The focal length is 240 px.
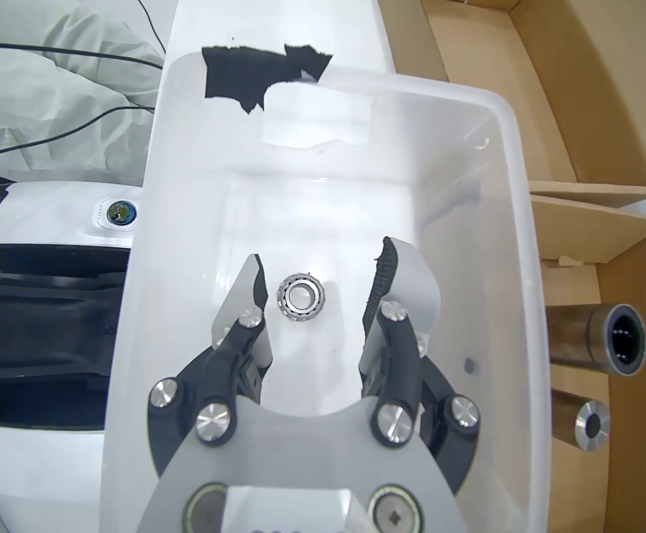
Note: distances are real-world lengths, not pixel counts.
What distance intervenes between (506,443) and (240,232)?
0.719ft

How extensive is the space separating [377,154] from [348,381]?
18.0 centimetres

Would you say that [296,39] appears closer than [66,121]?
Yes

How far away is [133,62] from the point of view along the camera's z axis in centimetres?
39.9

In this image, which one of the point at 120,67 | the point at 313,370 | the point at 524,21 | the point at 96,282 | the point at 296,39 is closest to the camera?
the point at 313,370

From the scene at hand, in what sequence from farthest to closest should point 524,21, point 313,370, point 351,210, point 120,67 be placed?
point 120,67 > point 524,21 > point 351,210 > point 313,370

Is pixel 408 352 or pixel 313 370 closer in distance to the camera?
pixel 408 352

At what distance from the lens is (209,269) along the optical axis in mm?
194

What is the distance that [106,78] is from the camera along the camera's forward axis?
39.4cm

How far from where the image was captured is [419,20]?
0.195m

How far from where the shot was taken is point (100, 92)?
1.247 ft

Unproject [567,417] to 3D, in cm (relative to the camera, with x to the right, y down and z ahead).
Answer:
(18.4, 11.6, 15.5)

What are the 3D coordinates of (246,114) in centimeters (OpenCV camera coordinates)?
(-4.4, -9.2, 15.3)

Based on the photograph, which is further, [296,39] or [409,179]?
[296,39]

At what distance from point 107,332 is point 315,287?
502mm

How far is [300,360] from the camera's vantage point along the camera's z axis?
7.42 inches

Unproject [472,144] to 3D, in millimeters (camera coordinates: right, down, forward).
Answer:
(103, -74, 152)

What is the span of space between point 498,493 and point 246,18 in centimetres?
44.7

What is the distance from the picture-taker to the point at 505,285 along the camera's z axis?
0.125m

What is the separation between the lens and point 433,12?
274 millimetres

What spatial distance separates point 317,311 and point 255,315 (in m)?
0.102

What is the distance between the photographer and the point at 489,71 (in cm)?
26.4

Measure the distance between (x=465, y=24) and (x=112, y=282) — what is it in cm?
73.5
